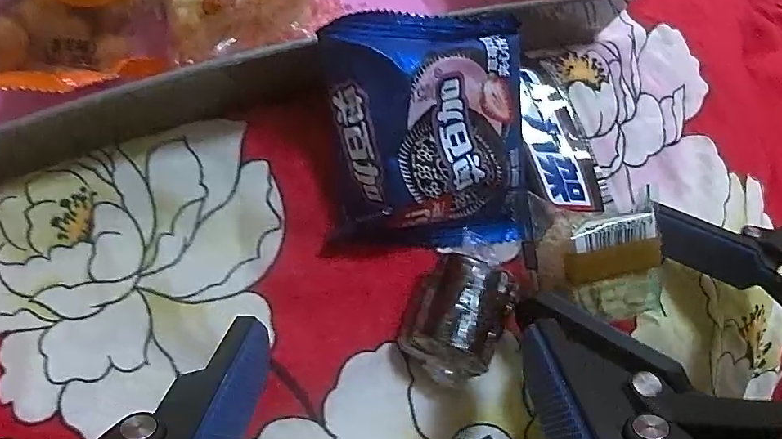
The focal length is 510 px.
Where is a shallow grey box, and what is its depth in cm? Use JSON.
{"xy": [43, 135], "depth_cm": 11.0}
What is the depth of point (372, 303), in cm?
14.6
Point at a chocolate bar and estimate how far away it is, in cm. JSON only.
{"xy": [553, 143], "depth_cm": 16.8}
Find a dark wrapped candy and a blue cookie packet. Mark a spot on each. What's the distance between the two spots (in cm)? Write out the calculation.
Dark wrapped candy: at (455, 318), depth ≈ 13.5 cm
Blue cookie packet: at (426, 135), depth ≈ 13.8 cm
Difference across the image ≈ 5.1 cm
Depth difference = 13.8 - 13.5 = 0.3 cm
Total distance = √(difference across the image² + depth difference²) = √(5.1² + 0.3²) = 5.1 cm
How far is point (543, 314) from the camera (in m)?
0.138
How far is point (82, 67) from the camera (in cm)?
12.1
